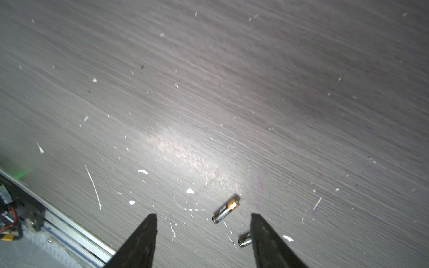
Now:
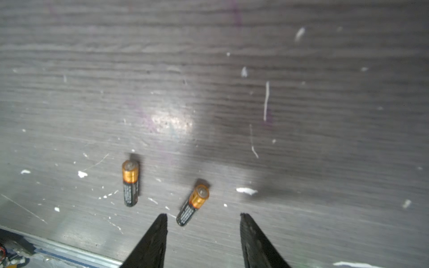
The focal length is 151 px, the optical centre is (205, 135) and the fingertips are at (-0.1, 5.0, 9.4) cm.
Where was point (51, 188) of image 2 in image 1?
[149, 188]
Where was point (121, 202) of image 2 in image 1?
[202, 217]
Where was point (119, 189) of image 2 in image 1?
[208, 209]
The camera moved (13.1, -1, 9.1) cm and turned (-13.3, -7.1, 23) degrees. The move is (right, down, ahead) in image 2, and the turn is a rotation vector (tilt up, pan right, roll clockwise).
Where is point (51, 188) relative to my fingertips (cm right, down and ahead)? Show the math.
Match in image 1: (149, 188)
Lens distortion: small
With the camera's turn undone = (149, 188) rotated by (13.3, 7.1, -23) degrees = (188, 163)
Parallax in x = 188 - 51 = 137 px
Pixels from centre = 188 - 205 = -17 px
Depth = (focal length · move right - pixels from centre · move ahead) / parallax = (151 · 13.1 - (-17) · 9.1) / 137 = (1978.1 - (-154.7)) / 137 = 2132.8 / 137 = 15.6 cm
Right of the camera ≈ -16.0 cm
Down from the camera ≈ 5.1 cm
From the fingertips = (right, down, depth) - fingertips = (-16.0, 5.1, 15.6) - (-0.1, 5.0, 9.4) = (-15.9, 0.1, 6.2) cm
Between the fingers? no
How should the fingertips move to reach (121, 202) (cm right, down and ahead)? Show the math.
Match in image 1: (202, 217)
Lens distortion: small
With the camera's turn undone = (202, 217) rotated by (13.3, 7.1, -23) degrees = (243, 169)
Parallax in x = 243 - 121 = 122 px
Pixels from centre = 243 - 205 = 38 px
Depth = (focal length · move right - pixels from centre · move ahead) / parallax = (151 · 13.1 - 38 · 9.1) / 122 = (1978.1 - 345.8) / 122 = 1632.3 / 122 = 13.4 cm
Right of the camera ≈ -7.4 cm
Down from the camera ≈ 5.5 cm
From the fingertips = (right, down, depth) - fingertips = (-7.4, 5.5, 13.4) - (-0.1, 5.0, 9.4) = (-7.3, 0.5, 4.0) cm
Between the fingers? no
